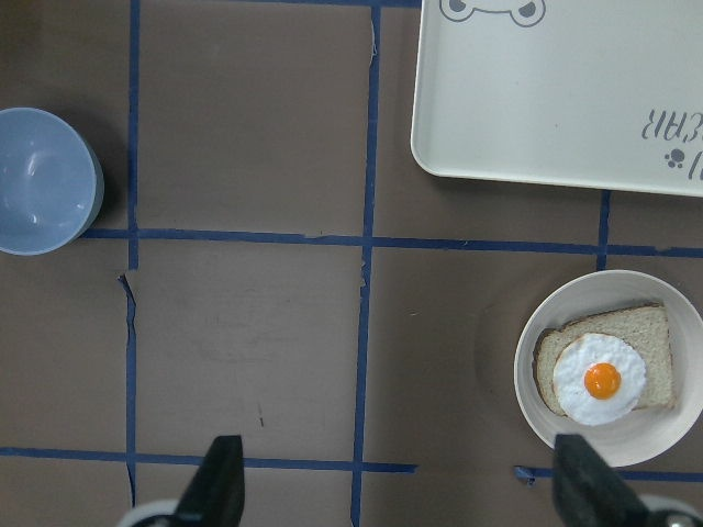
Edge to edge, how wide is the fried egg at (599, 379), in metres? 0.087
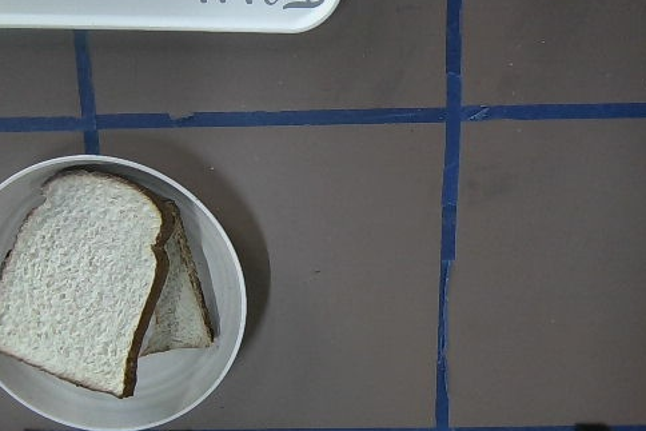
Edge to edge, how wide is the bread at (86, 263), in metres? 0.105
